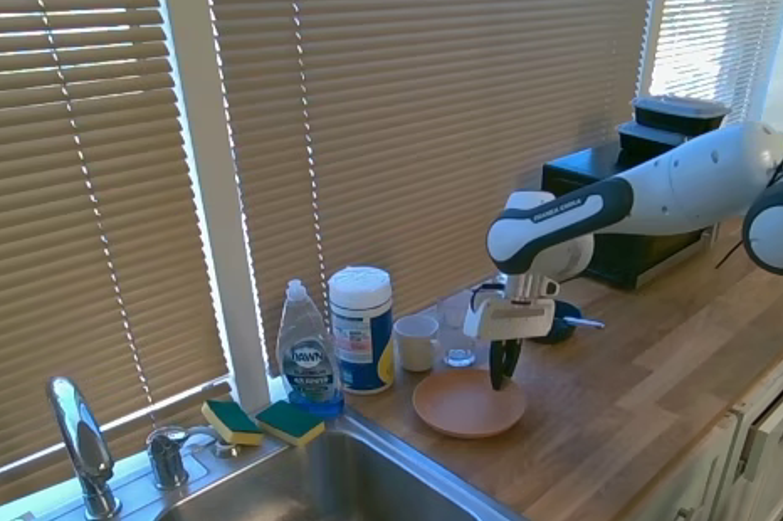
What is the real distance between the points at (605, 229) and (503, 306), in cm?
27.1
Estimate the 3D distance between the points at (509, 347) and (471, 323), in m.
0.12
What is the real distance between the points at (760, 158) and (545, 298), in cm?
47.1
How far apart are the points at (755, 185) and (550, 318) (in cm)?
48.9
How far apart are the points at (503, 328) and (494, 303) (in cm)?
5.5
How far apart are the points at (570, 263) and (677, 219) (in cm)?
20.8
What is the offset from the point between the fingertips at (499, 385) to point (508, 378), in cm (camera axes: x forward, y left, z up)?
-0.6, -1.4, 1.2
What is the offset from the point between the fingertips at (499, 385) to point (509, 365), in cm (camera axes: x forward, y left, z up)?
-1.2, -1.7, 3.7
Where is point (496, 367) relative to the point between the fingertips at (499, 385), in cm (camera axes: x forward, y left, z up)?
-2.9, 1.0, 3.4
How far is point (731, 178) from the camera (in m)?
0.79
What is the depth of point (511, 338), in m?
1.20
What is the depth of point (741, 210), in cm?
82.4
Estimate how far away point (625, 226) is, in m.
0.89
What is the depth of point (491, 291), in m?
1.13
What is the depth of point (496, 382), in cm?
120.0
